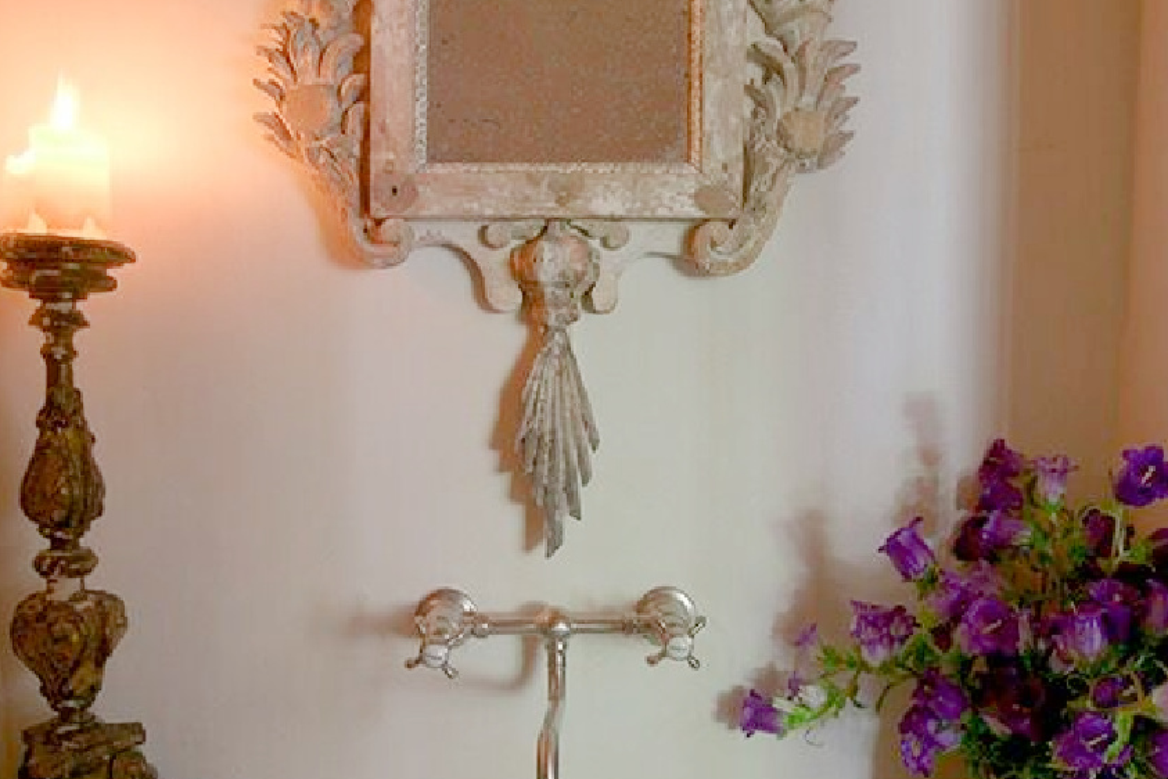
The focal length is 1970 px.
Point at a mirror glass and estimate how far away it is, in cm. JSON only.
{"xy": [557, 68], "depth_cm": 163.3}
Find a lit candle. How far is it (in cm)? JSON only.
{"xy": [61, 173], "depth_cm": 149.5}
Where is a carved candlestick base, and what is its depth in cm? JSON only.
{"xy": [68, 656], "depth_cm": 157.4}
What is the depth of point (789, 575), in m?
1.718
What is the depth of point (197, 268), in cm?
167.4
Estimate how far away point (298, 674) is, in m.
1.731
